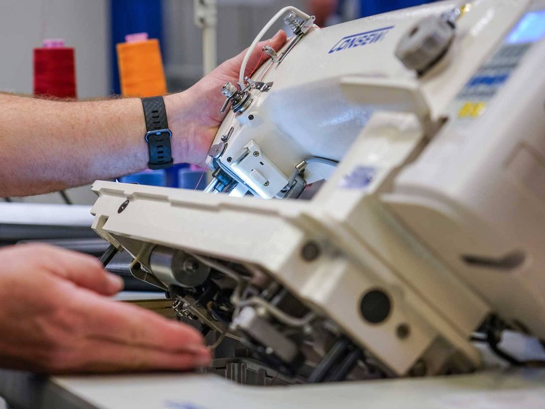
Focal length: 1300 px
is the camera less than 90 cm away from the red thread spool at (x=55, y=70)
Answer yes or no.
No.
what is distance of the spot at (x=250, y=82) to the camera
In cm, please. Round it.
Roughly 148 cm.
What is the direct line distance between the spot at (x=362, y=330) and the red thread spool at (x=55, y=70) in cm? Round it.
Roughly 110 cm.
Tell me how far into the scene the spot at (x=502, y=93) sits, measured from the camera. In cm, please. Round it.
Roughly 112 cm.
